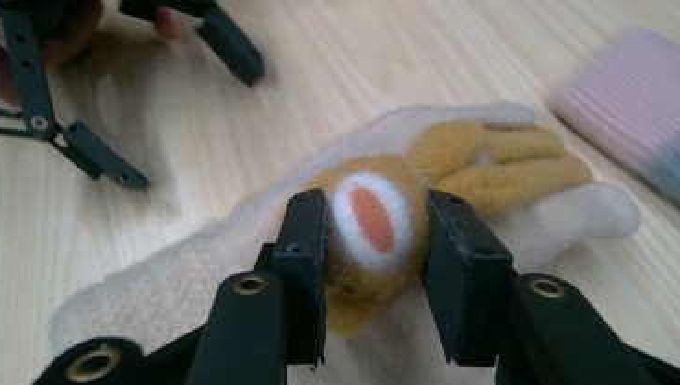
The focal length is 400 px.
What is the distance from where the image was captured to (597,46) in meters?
0.229

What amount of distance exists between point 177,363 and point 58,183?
7.16 inches

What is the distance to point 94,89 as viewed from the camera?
0.230 metres

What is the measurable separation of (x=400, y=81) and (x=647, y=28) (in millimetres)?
152

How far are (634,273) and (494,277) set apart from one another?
5.25 inches

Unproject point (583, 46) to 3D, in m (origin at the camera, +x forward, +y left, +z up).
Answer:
(0.230, -0.139, 0.084)

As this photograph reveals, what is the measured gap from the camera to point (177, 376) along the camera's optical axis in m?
0.062

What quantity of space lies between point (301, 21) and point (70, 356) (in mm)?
236

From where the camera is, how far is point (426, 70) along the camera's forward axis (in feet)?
0.741

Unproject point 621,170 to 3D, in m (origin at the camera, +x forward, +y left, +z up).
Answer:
(0.189, -0.133, 0.010)

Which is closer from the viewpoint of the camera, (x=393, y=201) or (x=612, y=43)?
(x=393, y=201)

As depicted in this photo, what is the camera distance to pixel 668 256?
0.552ft

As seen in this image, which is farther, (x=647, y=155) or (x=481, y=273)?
(x=647, y=155)

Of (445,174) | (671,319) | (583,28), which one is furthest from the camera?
(583,28)

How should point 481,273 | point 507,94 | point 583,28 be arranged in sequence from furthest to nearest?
point 583,28 > point 507,94 > point 481,273

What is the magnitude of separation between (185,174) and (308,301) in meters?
0.146

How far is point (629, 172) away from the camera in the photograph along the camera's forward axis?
7.42 inches

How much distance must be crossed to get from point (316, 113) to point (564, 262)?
13.7cm

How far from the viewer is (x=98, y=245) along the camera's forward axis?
0.593ft

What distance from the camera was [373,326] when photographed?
12.8 centimetres

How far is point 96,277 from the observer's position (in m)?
0.174

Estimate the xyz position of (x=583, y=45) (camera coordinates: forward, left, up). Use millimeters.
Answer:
(231, -140, 85)

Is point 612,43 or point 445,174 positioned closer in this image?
point 445,174
